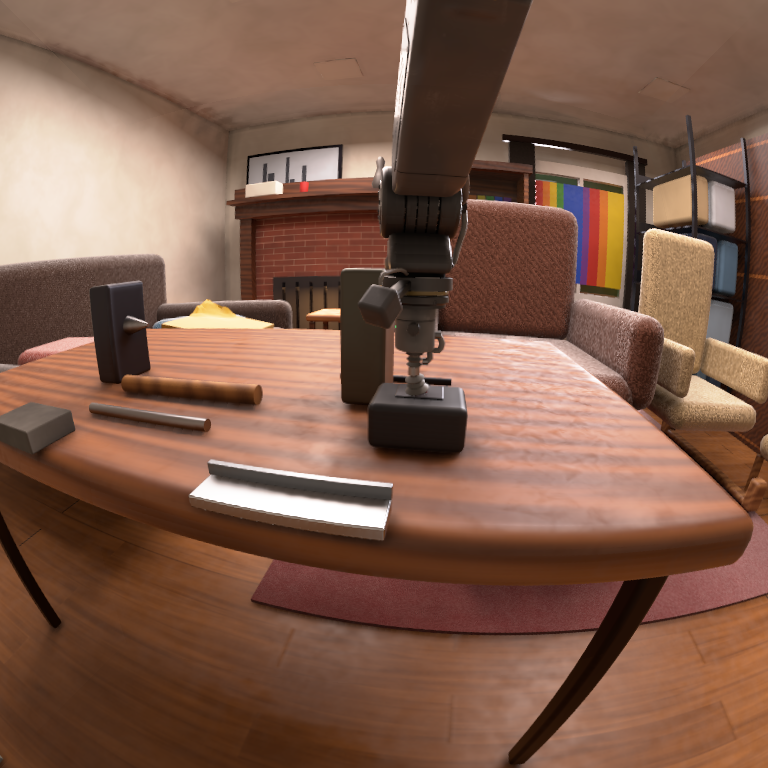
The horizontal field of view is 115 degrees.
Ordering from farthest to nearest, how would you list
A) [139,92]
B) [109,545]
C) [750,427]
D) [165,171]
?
[165,171] > [139,92] > [750,427] > [109,545]

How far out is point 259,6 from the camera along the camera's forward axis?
147.2cm

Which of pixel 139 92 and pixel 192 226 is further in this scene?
pixel 192 226

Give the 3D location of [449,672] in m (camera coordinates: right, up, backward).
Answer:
(0.165, -0.729, -0.763)

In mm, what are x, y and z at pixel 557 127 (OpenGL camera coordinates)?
(1885, 2787, -3195)

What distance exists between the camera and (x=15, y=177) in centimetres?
134.7

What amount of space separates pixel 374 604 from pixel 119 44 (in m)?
3.586

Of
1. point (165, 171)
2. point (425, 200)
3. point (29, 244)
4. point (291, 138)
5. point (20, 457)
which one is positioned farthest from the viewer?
point (291, 138)

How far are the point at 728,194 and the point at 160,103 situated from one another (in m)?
4.829

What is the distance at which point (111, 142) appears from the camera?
2.088 meters

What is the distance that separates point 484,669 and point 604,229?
4.031 metres

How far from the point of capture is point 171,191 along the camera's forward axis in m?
3.004

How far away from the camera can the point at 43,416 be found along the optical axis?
0.347 m

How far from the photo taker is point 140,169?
2513 mm

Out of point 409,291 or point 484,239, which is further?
point 484,239

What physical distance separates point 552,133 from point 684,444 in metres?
3.387

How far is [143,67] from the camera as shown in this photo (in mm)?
1860

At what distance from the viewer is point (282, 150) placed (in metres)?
3.715

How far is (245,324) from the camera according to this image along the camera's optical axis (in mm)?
1703

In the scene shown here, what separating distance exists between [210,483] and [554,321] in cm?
223.9

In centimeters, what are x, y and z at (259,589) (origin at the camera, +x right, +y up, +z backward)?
(-38.0, -62.7, -100.7)

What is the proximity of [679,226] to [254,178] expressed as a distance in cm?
423.0
